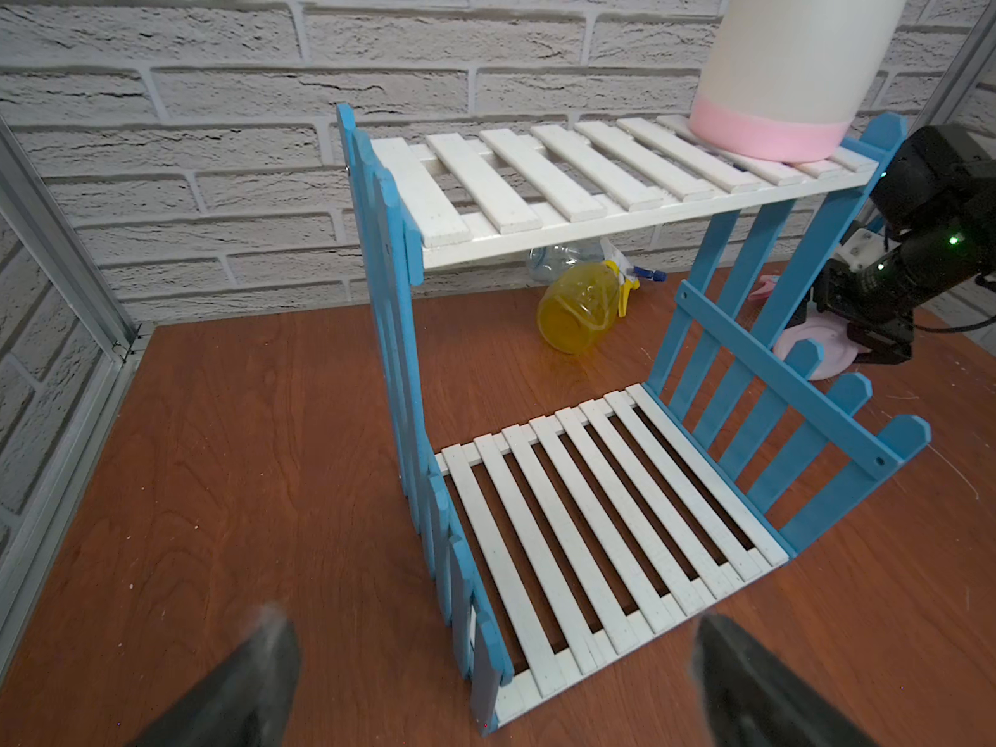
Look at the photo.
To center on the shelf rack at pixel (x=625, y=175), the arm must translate right.
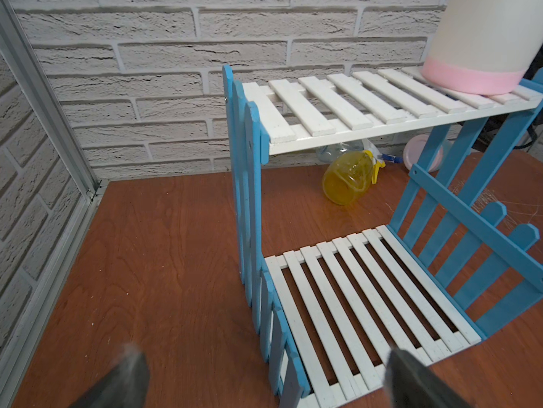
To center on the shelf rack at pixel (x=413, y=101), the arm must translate right.
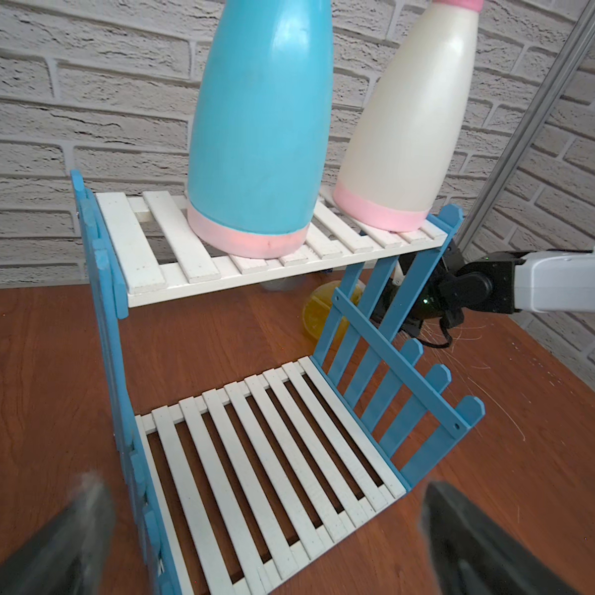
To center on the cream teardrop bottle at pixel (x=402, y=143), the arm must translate right.
